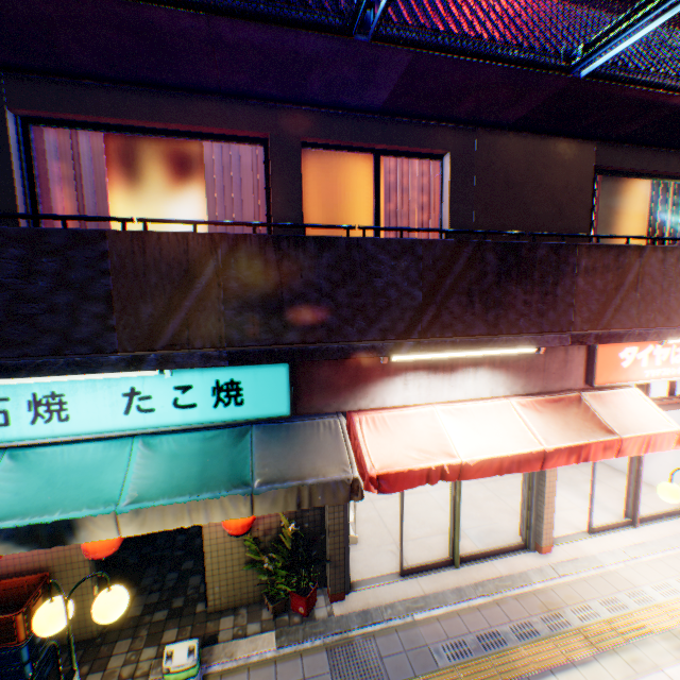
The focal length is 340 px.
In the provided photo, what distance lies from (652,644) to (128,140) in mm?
9748

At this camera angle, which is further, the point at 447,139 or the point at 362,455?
the point at 447,139

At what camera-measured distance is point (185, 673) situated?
3969 mm

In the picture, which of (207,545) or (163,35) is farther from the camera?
(207,545)

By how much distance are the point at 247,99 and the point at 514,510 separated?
919cm

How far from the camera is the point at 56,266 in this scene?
2807 millimetres

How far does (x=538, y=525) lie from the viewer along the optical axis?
632 cm

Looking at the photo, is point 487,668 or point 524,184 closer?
point 487,668

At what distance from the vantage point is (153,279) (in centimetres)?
299

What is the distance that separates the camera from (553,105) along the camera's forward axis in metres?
4.48

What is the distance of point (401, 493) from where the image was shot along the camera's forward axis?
18.7 ft

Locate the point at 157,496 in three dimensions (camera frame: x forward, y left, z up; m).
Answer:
(3.62, 1.94, -1.67)

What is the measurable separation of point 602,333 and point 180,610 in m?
7.35

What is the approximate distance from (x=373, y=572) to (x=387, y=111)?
732cm

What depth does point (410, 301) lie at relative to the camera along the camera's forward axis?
3592 mm

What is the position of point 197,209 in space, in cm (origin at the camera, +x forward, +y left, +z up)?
(462, 194, 177)

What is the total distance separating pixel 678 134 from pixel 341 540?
8.27 meters

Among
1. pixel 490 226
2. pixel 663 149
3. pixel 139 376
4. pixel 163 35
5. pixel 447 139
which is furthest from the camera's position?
pixel 663 149

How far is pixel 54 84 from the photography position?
373 cm

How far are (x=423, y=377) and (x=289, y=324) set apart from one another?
2.46 meters

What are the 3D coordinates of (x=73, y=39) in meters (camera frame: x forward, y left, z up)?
(3.23, 2.53, 2.85)

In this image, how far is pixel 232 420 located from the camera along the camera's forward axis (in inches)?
169

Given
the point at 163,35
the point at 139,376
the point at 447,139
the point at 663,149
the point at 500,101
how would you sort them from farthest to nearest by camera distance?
the point at 663,149
the point at 447,139
the point at 500,101
the point at 139,376
the point at 163,35
